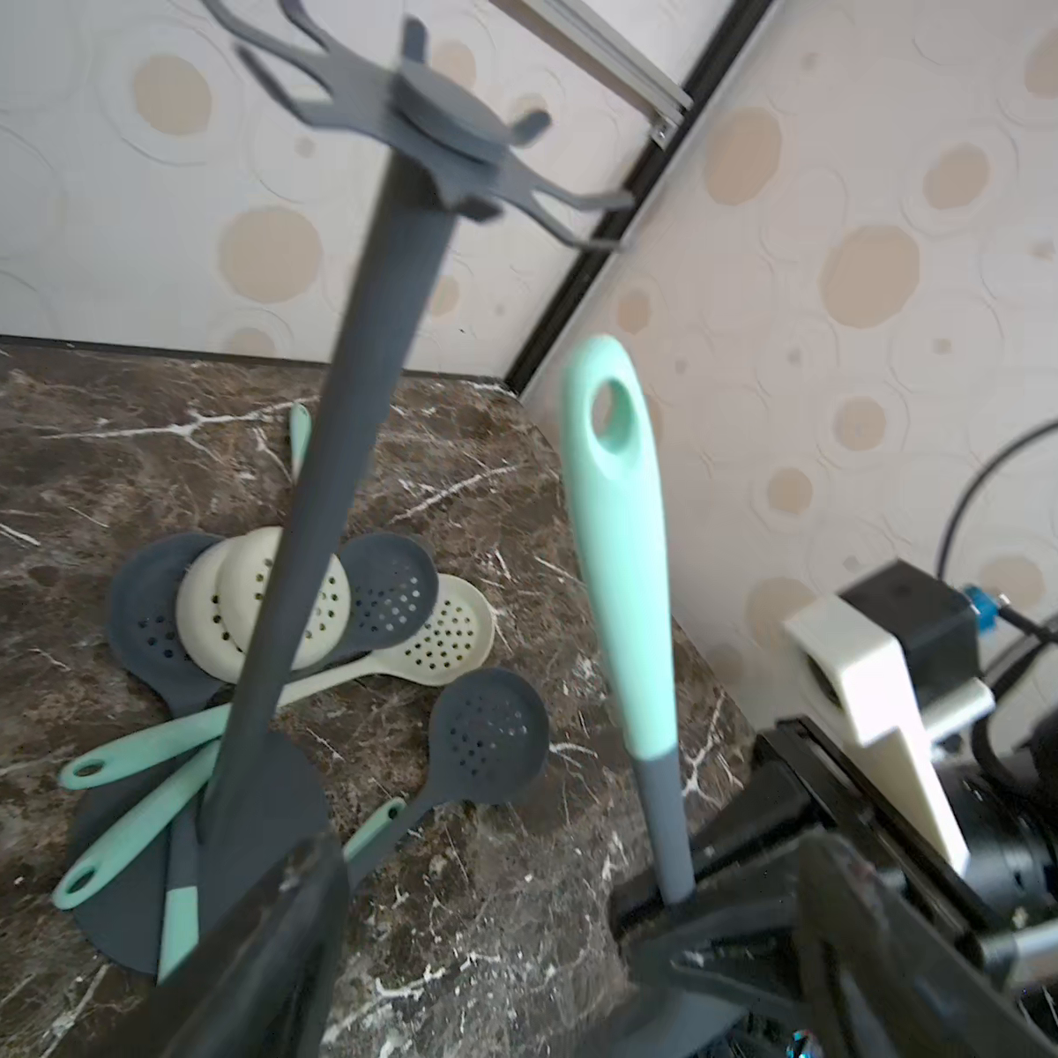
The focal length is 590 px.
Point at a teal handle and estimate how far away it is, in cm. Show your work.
Pixel: (611, 475)
Endpoints: (579, 553), (664, 543)
Span in pixels = sqrt((664 - 579)^2 + (553 - 543)^2) = 86 px
Physical span ≈ 1.8 cm
Distance = focal length * physical span / span in pixels = 590 * 1.8 / 86 = 12.3 cm
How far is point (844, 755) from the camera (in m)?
0.23
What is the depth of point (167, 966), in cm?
31.0
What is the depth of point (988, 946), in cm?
16.8
